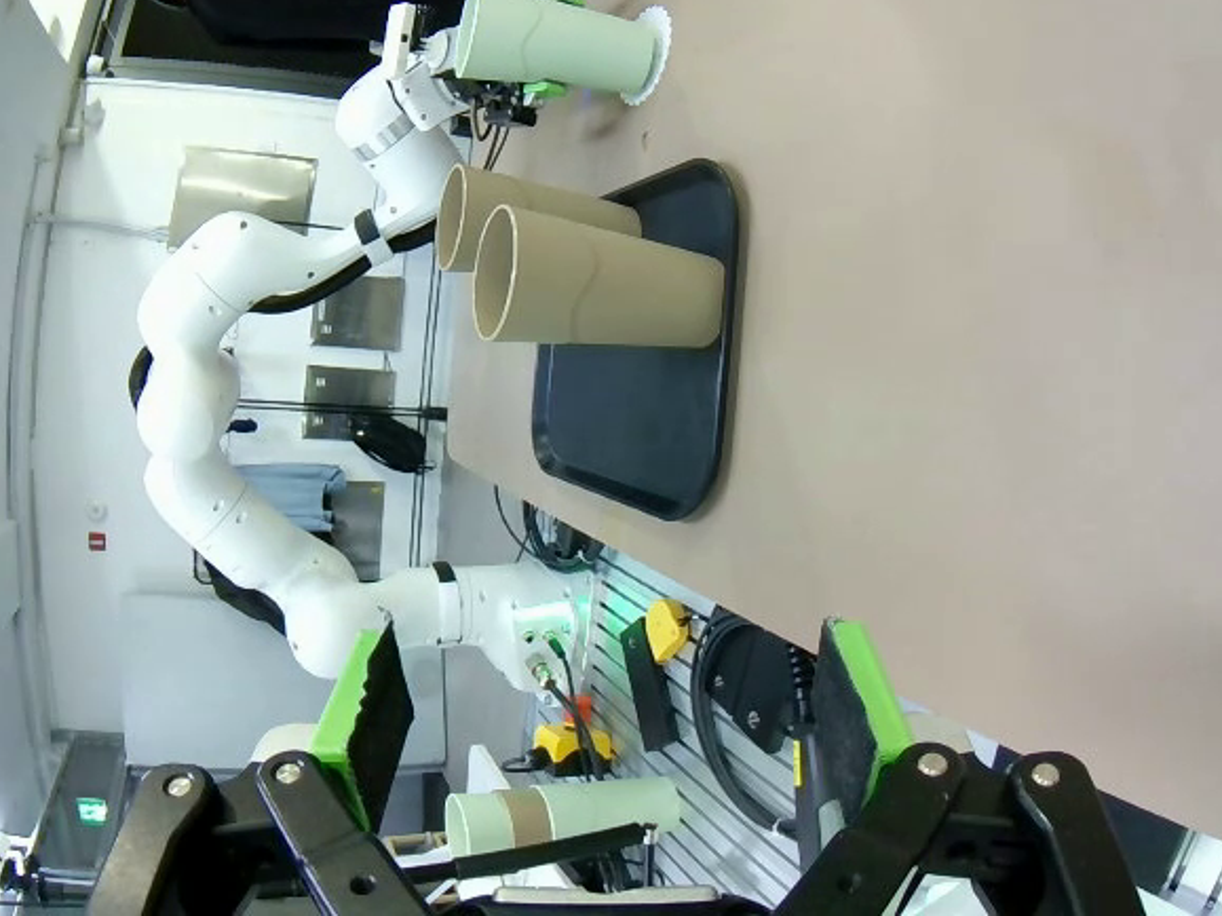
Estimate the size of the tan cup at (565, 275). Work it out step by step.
Physical size ≈ 16.7 cm
Edges: (476, 272), (723, 282)
Size in pixels = √((723 - 476)² + (282 - 272)²) = 247 px
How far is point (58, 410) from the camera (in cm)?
359.8
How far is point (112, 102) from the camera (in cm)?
355.4
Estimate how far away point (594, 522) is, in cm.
68.5
